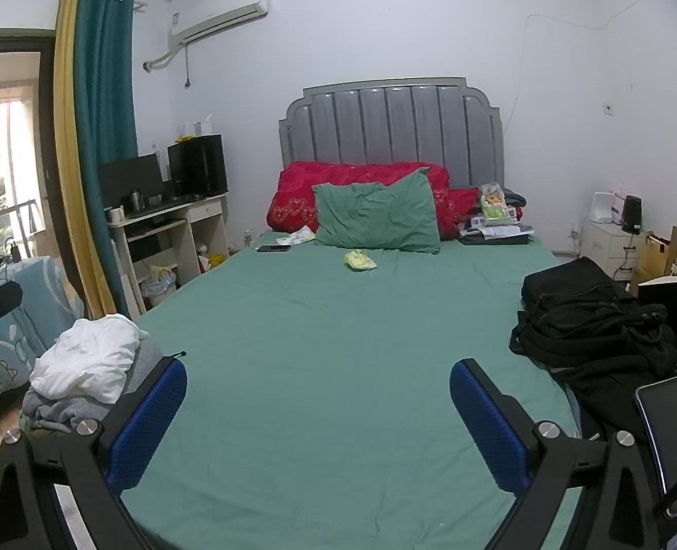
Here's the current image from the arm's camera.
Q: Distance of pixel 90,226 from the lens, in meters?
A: Somewhere near 1.319m.
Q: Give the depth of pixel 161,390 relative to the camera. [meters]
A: Somewhere near 0.089m.
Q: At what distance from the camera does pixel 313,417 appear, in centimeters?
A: Roughly 50.7cm.
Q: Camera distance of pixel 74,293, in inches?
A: 36.0in or so.
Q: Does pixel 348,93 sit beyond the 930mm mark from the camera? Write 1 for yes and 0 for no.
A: 1
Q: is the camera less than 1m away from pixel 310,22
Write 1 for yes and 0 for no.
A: 0
